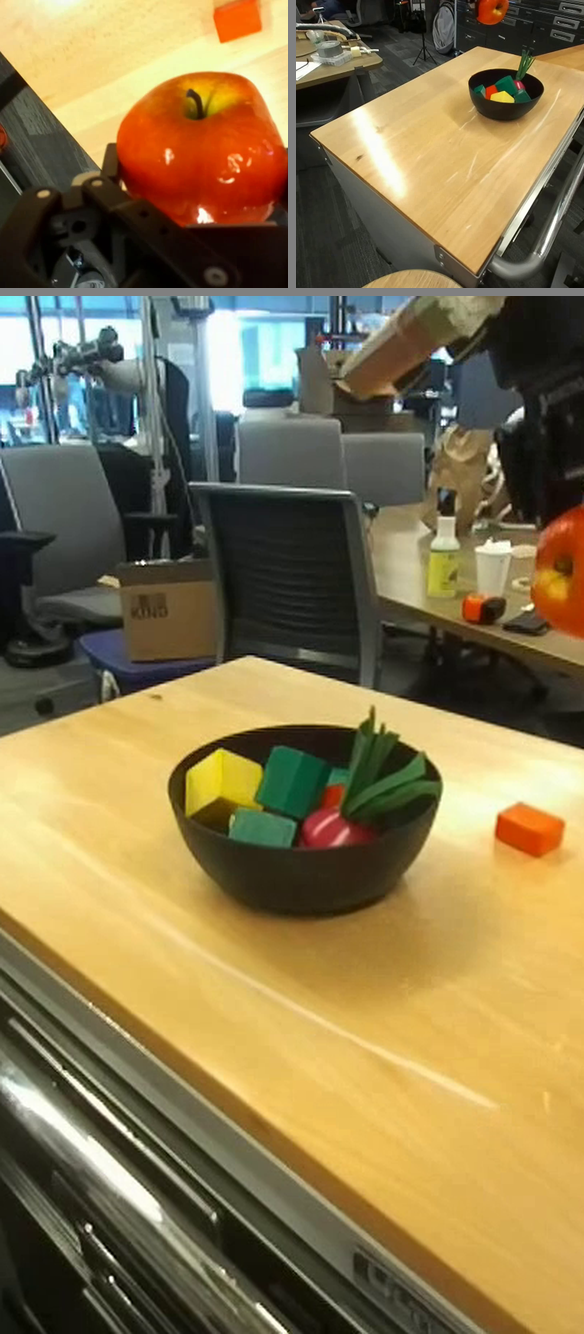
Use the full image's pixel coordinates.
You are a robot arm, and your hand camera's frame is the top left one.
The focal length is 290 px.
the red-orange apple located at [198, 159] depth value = 12.0 cm
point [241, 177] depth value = 11.8 cm
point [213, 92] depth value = 14.1 cm
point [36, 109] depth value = 157.6 cm
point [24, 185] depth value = 206.4 cm
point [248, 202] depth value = 12.2 cm
